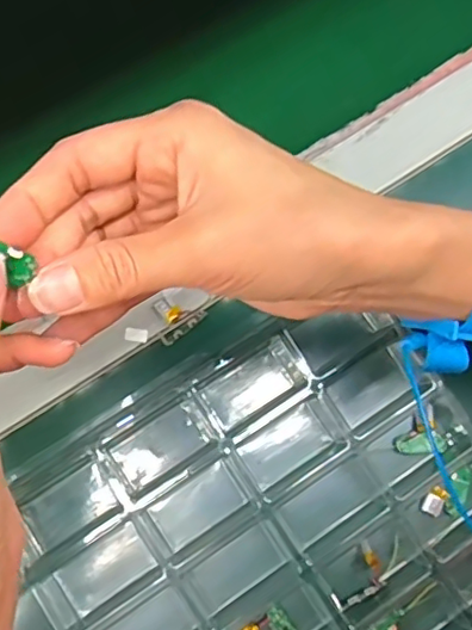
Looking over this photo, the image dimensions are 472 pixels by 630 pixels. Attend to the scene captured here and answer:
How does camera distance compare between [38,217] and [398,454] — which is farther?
[398,454]

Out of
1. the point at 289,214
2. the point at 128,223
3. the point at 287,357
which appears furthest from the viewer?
the point at 287,357

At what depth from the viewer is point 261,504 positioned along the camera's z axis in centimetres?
36.4

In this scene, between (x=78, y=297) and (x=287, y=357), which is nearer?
(x=78, y=297)

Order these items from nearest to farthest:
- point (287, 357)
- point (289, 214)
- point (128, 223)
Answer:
1. point (289, 214)
2. point (128, 223)
3. point (287, 357)

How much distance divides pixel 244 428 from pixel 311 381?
45mm

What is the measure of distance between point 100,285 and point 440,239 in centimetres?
12.0

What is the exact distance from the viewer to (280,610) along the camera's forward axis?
1.161 feet

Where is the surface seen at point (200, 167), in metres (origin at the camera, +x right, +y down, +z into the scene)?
(-0.011, -0.047, 0.219)

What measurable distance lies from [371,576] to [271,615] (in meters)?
0.057

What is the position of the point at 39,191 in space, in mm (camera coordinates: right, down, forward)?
(-64, -40, 219)

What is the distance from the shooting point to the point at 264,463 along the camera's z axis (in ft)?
1.214

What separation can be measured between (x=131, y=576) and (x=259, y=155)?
24.3 centimetres

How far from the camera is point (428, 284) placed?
250 millimetres

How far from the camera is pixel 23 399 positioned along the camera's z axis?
36.3cm

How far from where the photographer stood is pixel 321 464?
1.227 ft

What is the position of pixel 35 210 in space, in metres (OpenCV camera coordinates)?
(-0.065, -0.034, 0.219)

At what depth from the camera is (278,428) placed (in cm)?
37.4

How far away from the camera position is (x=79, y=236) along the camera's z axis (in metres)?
0.236

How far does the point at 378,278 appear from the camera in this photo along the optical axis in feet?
0.762

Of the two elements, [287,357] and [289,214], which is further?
[287,357]

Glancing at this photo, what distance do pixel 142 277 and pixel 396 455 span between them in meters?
0.220

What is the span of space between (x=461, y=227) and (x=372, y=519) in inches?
7.34
